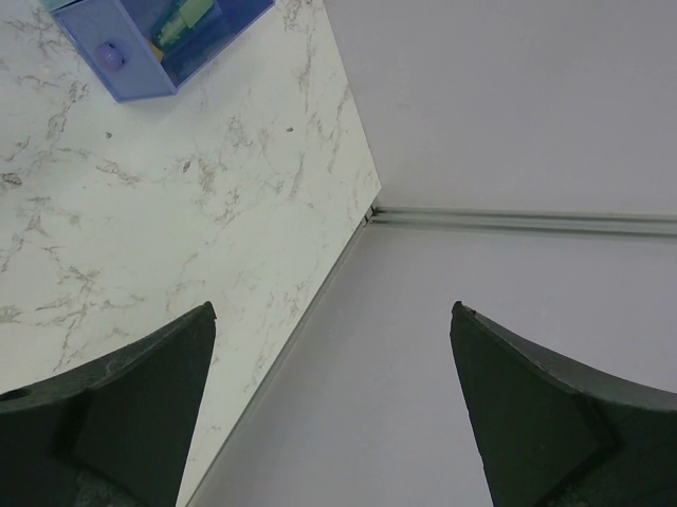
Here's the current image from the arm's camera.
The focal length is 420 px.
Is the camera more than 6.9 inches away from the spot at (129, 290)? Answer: yes
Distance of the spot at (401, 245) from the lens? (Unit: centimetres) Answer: 74.8 centimetres
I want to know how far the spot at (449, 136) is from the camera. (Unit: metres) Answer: 0.647 metres
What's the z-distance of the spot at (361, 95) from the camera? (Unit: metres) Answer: 0.666 metres
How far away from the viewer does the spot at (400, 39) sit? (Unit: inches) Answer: 22.6 inches
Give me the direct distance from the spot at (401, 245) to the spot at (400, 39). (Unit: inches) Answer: 13.2 inches
